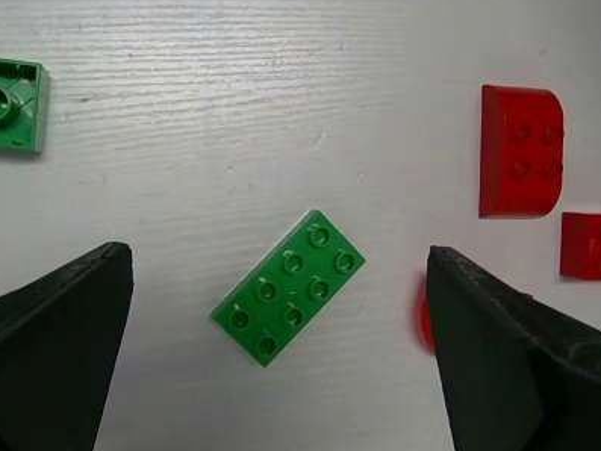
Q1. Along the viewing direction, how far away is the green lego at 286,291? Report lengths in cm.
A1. roughly 25.1 cm

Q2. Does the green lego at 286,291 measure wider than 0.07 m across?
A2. no

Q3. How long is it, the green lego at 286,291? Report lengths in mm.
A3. roughly 62 mm

